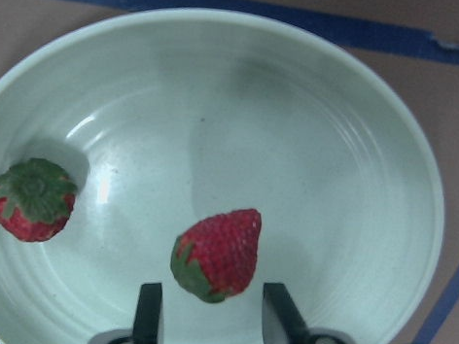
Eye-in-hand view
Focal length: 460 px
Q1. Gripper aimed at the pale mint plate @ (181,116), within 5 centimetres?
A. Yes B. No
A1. B. No

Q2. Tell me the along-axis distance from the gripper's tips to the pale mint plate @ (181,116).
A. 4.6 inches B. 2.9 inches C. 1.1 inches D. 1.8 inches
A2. C. 1.1 inches

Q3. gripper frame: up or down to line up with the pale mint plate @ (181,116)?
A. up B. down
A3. A. up

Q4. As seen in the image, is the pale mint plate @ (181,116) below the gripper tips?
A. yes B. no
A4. B. no

